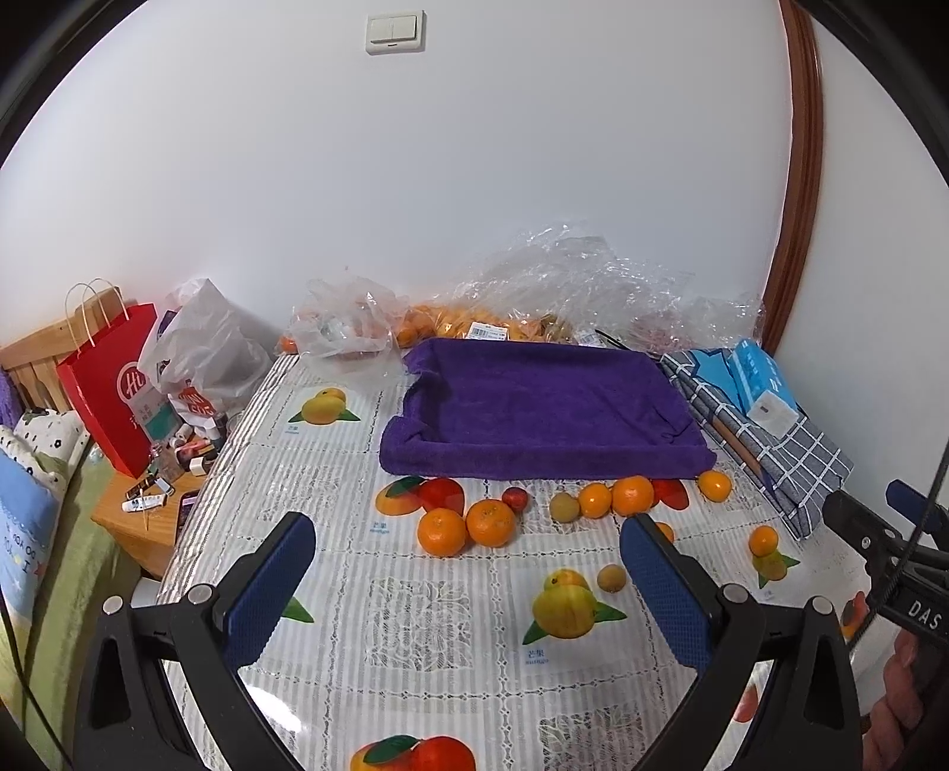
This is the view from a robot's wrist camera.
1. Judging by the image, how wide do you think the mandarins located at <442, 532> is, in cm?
4.1
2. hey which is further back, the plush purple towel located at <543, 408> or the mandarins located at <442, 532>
plush purple towel
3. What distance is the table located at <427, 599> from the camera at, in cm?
25.4
